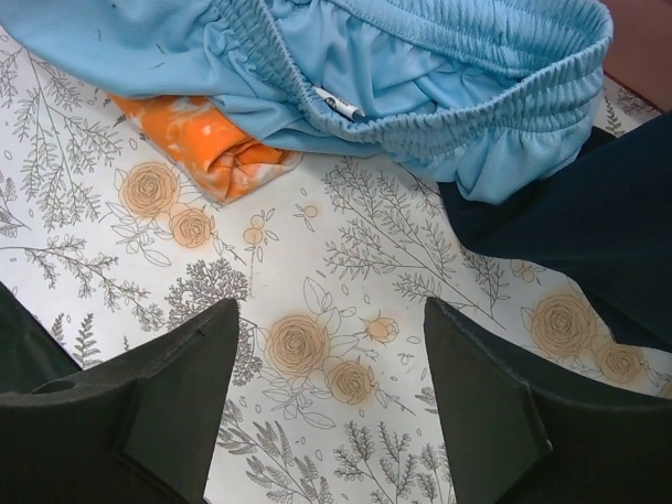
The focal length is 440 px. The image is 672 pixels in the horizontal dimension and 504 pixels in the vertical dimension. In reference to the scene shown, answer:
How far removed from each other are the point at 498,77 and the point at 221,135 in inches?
6.60

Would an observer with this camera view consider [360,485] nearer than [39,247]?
Yes

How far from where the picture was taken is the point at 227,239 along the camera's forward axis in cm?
29.1

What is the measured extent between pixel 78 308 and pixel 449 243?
0.251 metres

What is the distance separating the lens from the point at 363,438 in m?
0.270

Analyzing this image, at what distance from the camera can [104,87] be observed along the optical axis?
9.99 inches

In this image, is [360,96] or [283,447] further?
[283,447]

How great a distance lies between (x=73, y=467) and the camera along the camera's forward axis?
58mm

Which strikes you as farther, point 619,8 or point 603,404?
point 619,8

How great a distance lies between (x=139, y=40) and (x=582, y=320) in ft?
1.079

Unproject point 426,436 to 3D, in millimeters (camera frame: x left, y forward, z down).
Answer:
(-57, 270, 115)

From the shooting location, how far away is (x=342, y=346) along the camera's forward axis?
279mm

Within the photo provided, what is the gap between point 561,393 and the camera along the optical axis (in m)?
0.071

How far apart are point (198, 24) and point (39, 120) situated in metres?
0.149

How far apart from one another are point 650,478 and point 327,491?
25.4cm

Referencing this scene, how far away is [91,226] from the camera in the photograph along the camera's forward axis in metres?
0.294

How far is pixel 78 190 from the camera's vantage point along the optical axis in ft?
0.980

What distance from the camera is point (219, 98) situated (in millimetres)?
249

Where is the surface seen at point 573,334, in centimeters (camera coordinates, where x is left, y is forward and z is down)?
(-15.3, 27.8, 5.3)

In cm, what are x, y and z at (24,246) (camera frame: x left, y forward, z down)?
(21.3, 29.3, -0.4)

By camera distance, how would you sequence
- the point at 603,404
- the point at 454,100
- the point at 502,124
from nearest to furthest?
1. the point at 603,404
2. the point at 502,124
3. the point at 454,100

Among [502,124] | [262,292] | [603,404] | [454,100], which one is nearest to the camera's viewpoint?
[603,404]

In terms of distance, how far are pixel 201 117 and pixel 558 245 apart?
0.687ft
